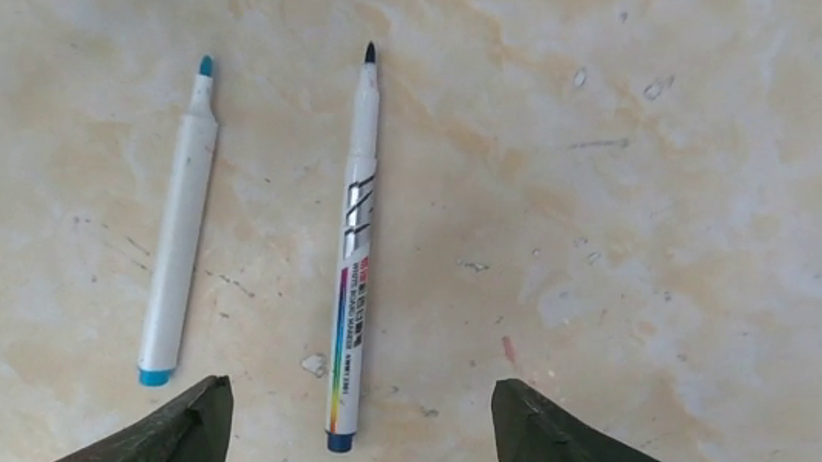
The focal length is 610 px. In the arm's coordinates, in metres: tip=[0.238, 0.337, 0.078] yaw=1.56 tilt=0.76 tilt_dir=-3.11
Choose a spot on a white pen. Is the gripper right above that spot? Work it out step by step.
White pen: at (360, 167)
Going straight down, the gripper lands at: (374, 343)
Gap right in the image ≈ -0.006 m
Gap up in the image ≈ 0.059 m
Image right, in the arm's axes = (cos(yaw), sin(yaw)) = (cos(1.56), sin(1.56)) = (0.011, 1.000)
Image up, in the arm's axes = (-sin(yaw), cos(yaw)) = (-1.000, 0.011)
Move = gap right × image right + gap up × image up = -0.006 × (0.011, 1.000) + 0.059 × (-1.000, 0.011) = (-0.059, -0.005) m
Target = tip + move = (0.238, 0.337) + (-0.059, -0.005) = (0.179, 0.332) m
Length of the move = √((-0.059)² + (-0.005)²) = 0.059 m
Lined up (within 0.02 m)? 0.059 ≥ 0.02, so no
